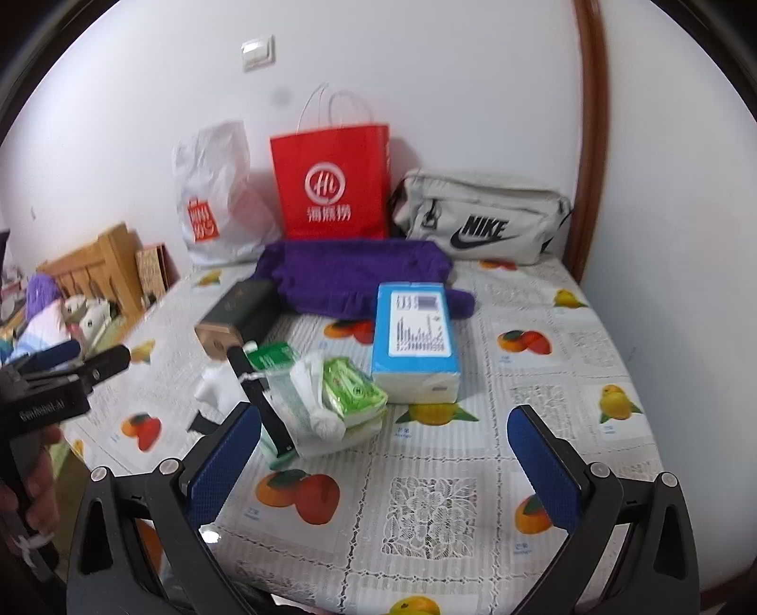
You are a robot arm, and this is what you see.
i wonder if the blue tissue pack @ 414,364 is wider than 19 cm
no
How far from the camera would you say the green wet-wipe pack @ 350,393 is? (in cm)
About 26.0 cm.
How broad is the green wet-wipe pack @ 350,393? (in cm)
That'd be about 6.6 cm.
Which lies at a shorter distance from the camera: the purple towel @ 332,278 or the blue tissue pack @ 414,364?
The blue tissue pack.
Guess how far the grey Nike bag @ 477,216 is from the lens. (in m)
0.522 m from the camera.
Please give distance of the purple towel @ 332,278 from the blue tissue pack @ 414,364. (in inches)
About 11.7 in apart.
